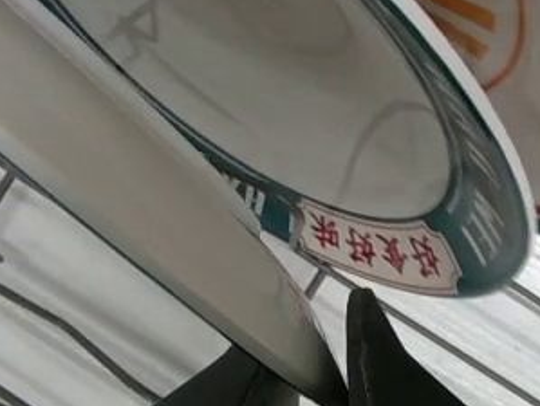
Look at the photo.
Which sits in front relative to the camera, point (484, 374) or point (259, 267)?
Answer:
point (259, 267)
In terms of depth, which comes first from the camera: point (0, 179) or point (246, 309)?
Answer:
point (246, 309)
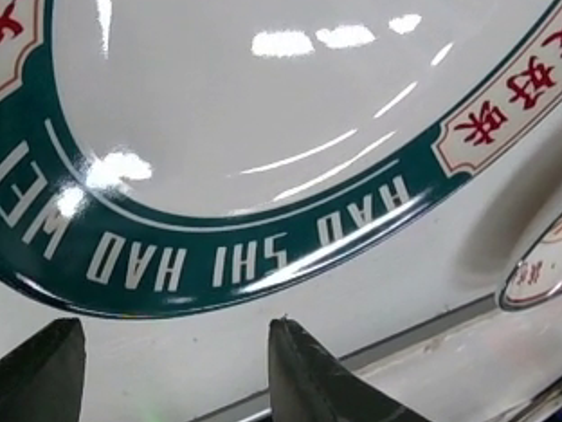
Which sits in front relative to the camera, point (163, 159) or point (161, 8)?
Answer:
point (161, 8)
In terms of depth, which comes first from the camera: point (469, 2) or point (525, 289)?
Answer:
point (469, 2)
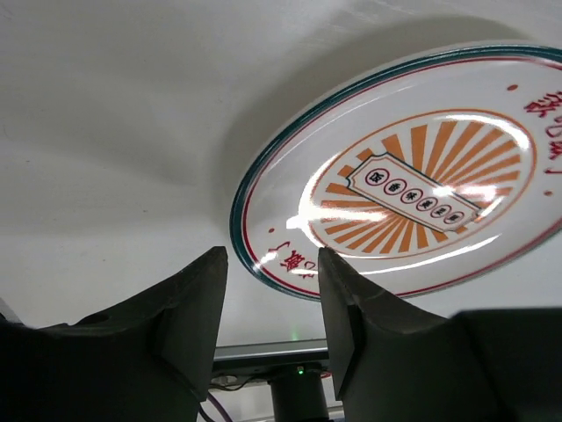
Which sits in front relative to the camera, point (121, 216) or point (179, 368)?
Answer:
point (179, 368)
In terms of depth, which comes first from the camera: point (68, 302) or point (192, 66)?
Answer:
point (192, 66)
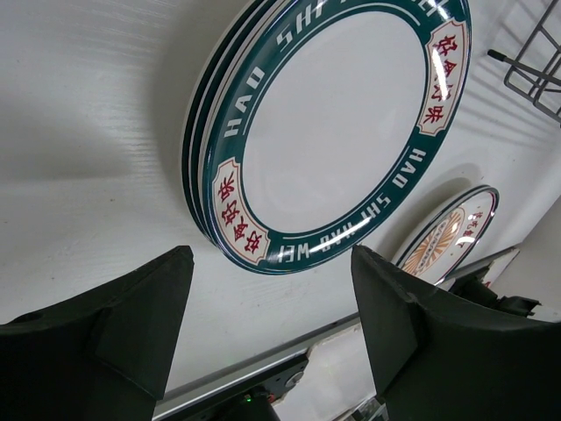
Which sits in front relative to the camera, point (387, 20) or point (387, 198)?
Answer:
point (387, 20)
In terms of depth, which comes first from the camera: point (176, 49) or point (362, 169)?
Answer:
point (176, 49)
